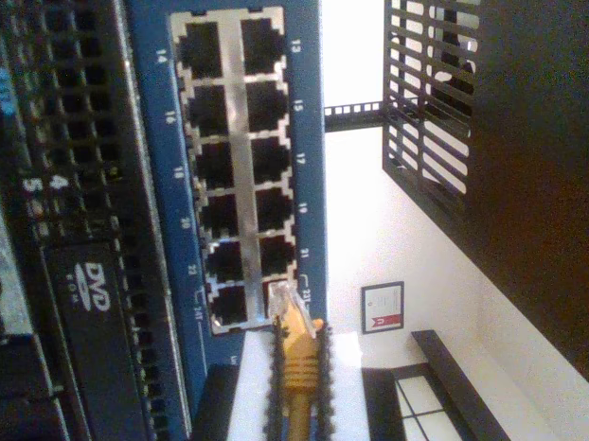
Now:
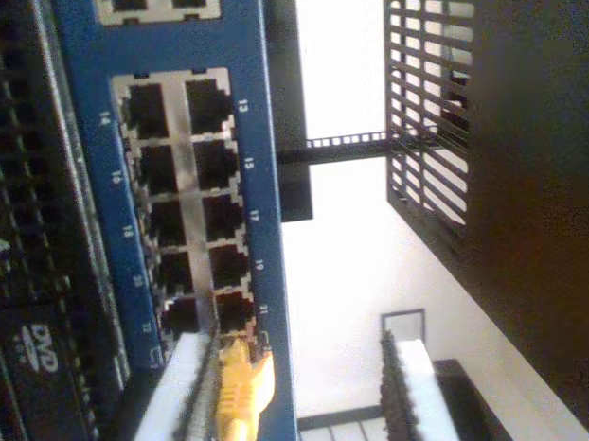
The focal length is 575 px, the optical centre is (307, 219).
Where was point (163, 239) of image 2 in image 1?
[211, 182]
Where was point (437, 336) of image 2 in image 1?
[414, 308]
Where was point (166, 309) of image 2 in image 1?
[211, 252]
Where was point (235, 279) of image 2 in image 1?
[279, 222]
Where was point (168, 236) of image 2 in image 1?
[216, 178]
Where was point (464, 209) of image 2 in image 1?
[465, 173]
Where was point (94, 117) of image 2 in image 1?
[151, 55]
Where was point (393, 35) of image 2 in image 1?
[394, 0]
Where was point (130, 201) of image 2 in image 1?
[182, 141]
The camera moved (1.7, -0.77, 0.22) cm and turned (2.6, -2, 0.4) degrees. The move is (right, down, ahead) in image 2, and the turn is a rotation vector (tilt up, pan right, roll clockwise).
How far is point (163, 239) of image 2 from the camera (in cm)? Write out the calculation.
Same point in image 1: (211, 182)
Lens distortion: small
Without the rotation = (211, 182) rotated by (-2.6, 2, -0.4) degrees = (232, 209)
Parallax in x = 232 − 163 = 69 px
Pixels from centre = 232 − 307 = -75 px
Depth = (focal length × move right − pixels from centre × move ahead) ÷ parallax = (575 × 1.7 − (-75) × 0.22) ÷ 69 = (977.5 − (-16.5)) ÷ 69 = 994 ÷ 69 = 14.4 cm
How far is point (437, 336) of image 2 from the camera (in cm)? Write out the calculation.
Same point in image 1: (414, 308)
Lens distortion: small
Without the rotation = (414, 308) rotated by (-2.6, 2, -0.4) degrees = (437, 335)
Parallax in y = 335 − 336 = -1 px, too small to triangulate
Depth ≈ 440.6 cm
